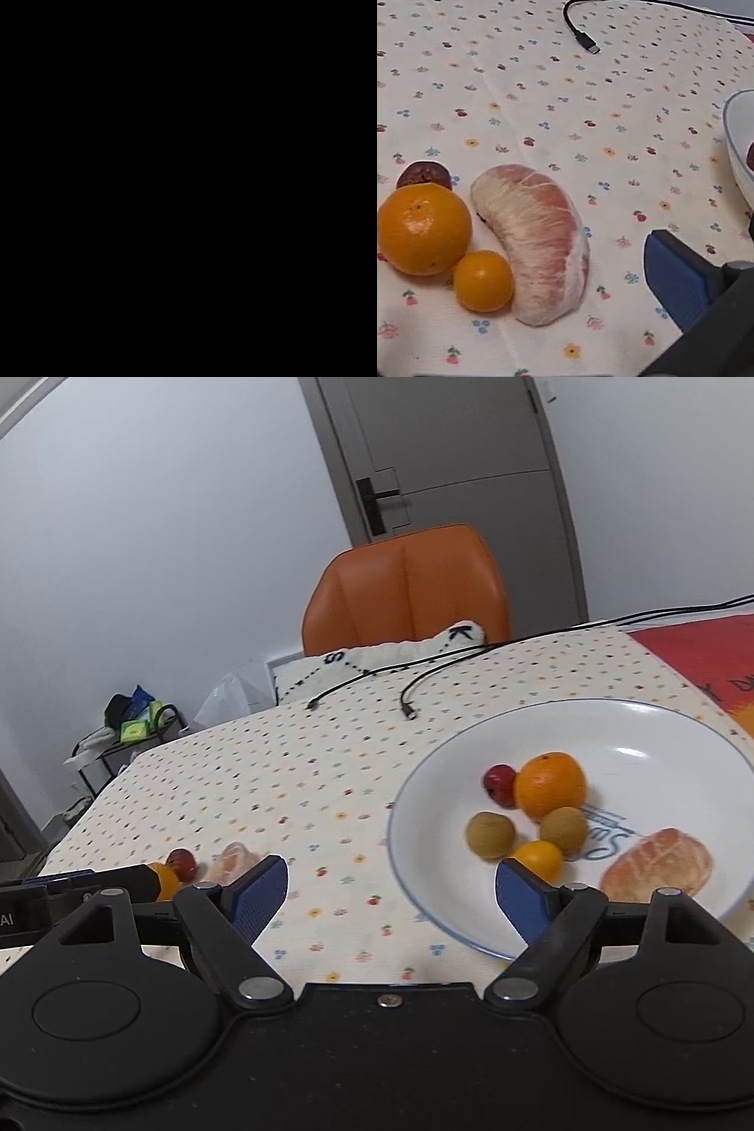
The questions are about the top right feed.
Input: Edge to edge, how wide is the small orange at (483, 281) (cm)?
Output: 2.4 cm
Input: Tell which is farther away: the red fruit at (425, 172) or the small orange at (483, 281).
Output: the red fruit
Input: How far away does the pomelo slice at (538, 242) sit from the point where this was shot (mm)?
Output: 222 mm
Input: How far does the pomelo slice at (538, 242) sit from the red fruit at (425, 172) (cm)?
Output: 6.0 cm
